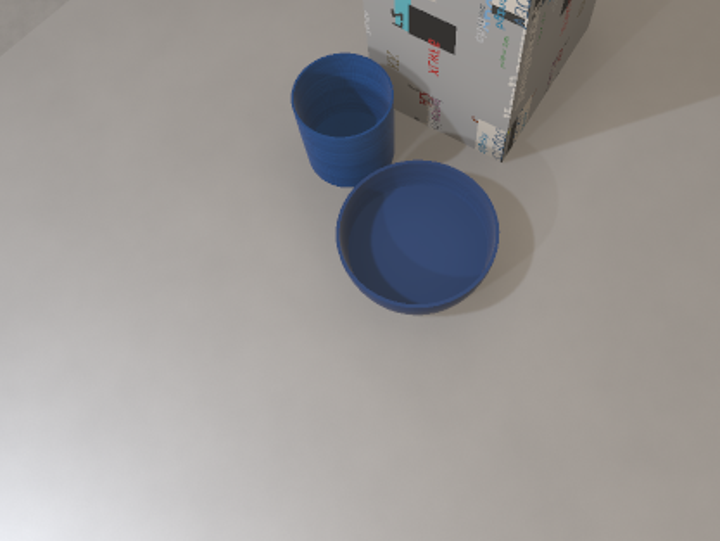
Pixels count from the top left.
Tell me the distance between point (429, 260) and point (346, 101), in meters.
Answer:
0.10
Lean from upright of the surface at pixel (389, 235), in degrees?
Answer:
90
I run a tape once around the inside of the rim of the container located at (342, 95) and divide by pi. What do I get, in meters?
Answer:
0.05
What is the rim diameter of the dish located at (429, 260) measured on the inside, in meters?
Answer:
0.07
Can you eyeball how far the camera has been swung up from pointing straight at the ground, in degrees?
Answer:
24
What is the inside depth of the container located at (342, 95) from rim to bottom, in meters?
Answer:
0.04
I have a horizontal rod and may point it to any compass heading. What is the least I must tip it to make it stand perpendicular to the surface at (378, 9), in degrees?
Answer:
0
